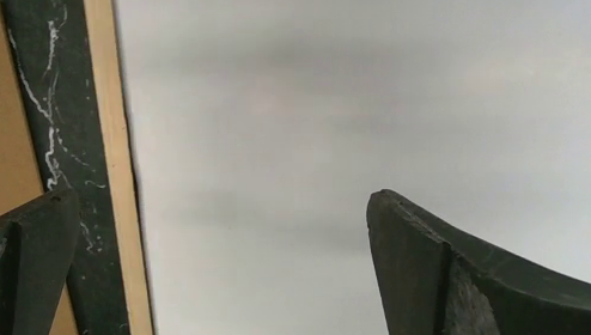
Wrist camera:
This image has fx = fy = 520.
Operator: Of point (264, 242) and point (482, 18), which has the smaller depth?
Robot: point (482, 18)
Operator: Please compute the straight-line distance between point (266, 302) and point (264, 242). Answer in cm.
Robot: 4.0
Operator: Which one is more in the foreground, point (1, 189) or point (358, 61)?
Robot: point (358, 61)
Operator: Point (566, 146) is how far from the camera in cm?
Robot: 22.3
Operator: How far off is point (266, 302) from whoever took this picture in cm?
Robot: 29.7
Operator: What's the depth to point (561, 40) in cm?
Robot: 20.7
